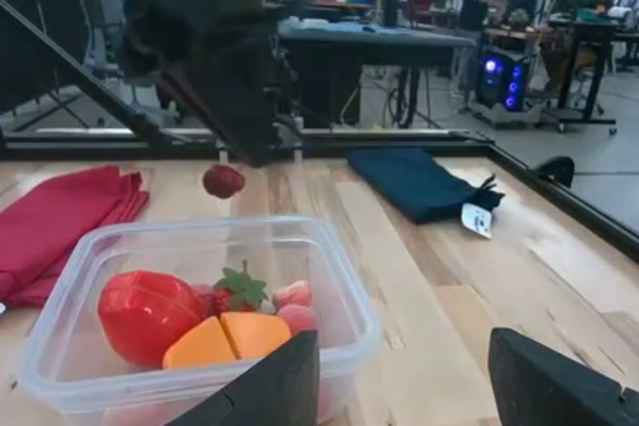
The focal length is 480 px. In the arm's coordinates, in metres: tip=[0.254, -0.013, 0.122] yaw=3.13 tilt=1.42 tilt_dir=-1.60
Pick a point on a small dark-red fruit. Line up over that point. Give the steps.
Small dark-red fruit: at (223, 180)
Going straight down, the gripper lands: below the image
Gap right in the image ≈ -0.089 m
Gap up in the image ≈ 0.180 m
Image right, in the arm's axes = (cos(yaw), sin(yaw)) = (cos(3.13), sin(3.13)) = (-1.000, 0.012)
Image up, in the arm's axes = (-sin(yaw), cos(yaw)) = (-0.012, -1.000)
Move = gap right * image right + gap up * image up = -0.089 * (-1.000, 0.012) + 0.180 * (-0.012, -1.000) = (0.087, -0.181) m
Target = tip + move = (0.254, -0.013) + (0.087, -0.181) = (0.341, -0.194) m
Distance to move = sqrt(0.087^2 + (-0.181)^2) = 0.201 m
Already lined up (within 0.02 m)? 0.201 >= 0.02, so no
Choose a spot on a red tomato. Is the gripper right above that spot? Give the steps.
Red tomato: at (150, 312)
Going straight down, the gripper lands: below the image
Gap right in the image ≈ -0.128 m
Gap up in the image ≈ 0.147 m
Image right, in the arm's axes = (cos(yaw), sin(yaw)) = (cos(3.13), sin(3.13)) = (-1.000, 0.012)
Image up, in the arm's axes = (-sin(yaw), cos(yaw)) = (-0.012, -1.000)
Move = gap right * image right + gap up * image up = -0.128 * (-1.000, 0.012) + 0.147 * (-0.012, -1.000) = (0.126, -0.149) m
Target = tip + move = (0.254, -0.013) + (0.126, -0.149) = (0.380, -0.162) m
Distance to move = sqrt(0.126^2 + (-0.149)^2) = 0.195 m
Lined up (within 0.02 m)? 0.195 >= 0.02, so no
